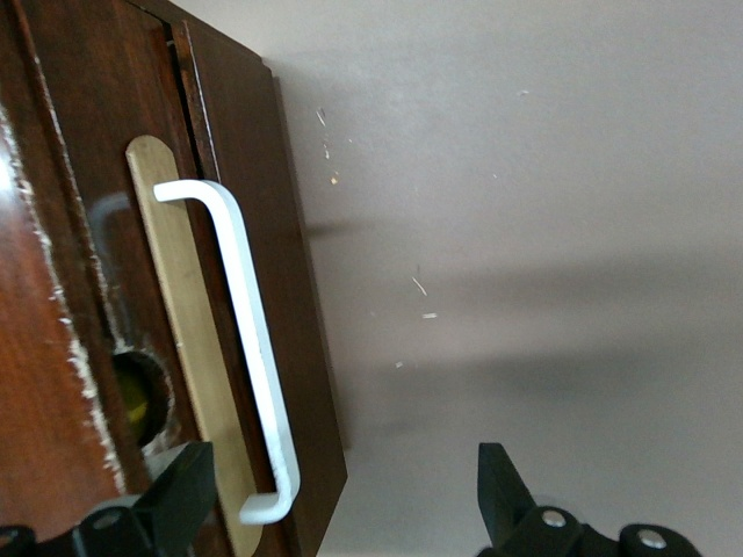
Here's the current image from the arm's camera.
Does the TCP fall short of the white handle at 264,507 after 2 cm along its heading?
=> Yes
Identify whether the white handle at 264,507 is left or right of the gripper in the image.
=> Left
